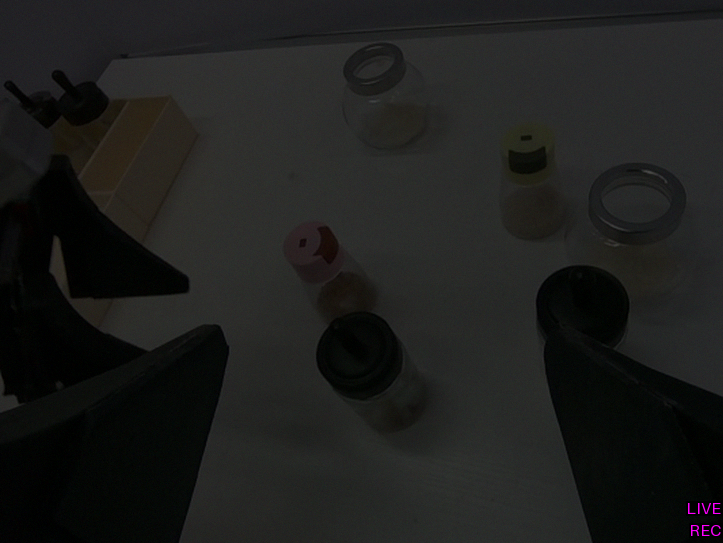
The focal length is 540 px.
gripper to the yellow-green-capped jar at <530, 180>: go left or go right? right
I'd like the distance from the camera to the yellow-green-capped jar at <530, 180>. 0.466 meters
